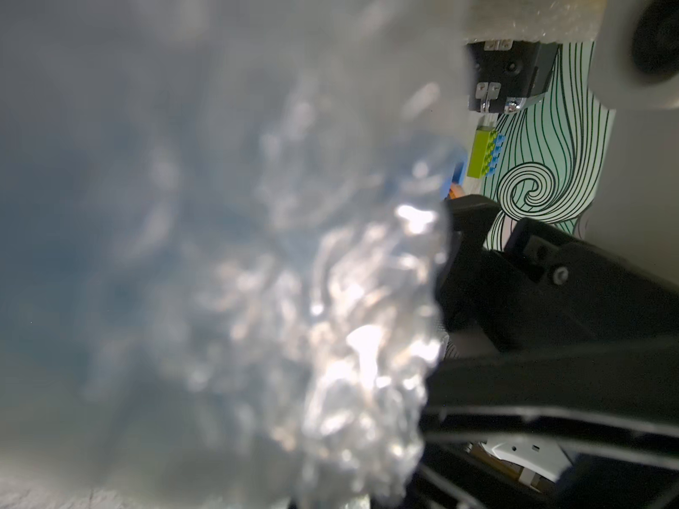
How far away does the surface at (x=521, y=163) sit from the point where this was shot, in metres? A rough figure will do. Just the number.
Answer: 0.53
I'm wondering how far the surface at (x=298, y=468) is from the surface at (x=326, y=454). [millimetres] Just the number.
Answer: 7
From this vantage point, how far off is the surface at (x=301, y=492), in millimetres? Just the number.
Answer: 61
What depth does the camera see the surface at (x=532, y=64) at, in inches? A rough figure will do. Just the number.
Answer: 10
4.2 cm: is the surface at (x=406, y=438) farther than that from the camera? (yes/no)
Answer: Yes
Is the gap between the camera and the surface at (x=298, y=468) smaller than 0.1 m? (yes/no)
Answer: Yes
